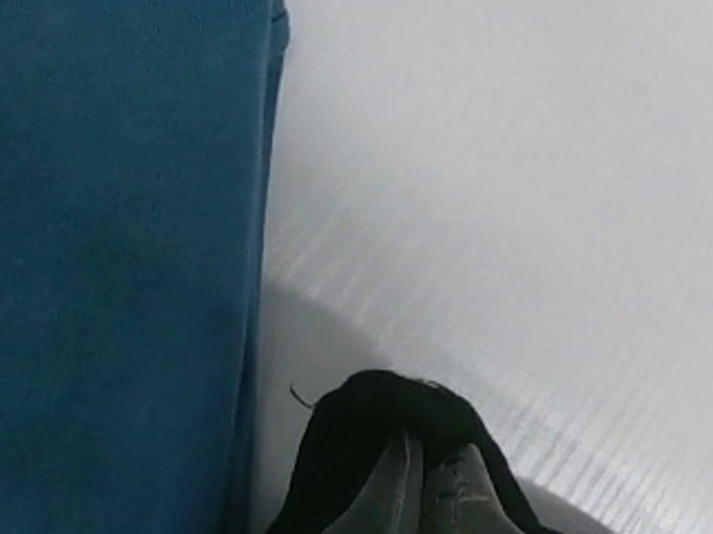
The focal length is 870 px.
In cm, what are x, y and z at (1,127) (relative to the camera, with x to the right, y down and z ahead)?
(-5.8, -2.2, 15.4)

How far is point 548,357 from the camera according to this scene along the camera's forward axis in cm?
19.4

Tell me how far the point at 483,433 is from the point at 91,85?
10.4cm

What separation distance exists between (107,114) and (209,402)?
5.3cm

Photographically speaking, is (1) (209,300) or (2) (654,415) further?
(2) (654,415)

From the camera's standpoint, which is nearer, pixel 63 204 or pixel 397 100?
pixel 63 204

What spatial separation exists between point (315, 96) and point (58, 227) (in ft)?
0.193

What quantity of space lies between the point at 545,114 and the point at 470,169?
22mm

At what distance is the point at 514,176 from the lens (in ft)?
0.634

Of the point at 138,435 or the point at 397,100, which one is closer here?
the point at 138,435

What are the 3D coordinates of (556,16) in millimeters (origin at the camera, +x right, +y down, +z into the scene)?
(45, -56, 195)

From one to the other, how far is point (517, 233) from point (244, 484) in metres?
0.079

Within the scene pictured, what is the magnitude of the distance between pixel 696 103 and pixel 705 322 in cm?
5.2

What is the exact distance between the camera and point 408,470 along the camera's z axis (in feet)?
0.396

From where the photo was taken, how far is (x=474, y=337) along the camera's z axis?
0.192m

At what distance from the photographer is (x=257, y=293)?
0.592 ft

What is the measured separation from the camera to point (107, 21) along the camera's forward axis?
157mm

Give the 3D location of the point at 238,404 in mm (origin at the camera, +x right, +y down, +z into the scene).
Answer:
(-23, 27, 174)

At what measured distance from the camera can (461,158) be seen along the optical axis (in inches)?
7.53

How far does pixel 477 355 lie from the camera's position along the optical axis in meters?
0.192

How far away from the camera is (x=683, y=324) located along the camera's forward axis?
20.0 cm
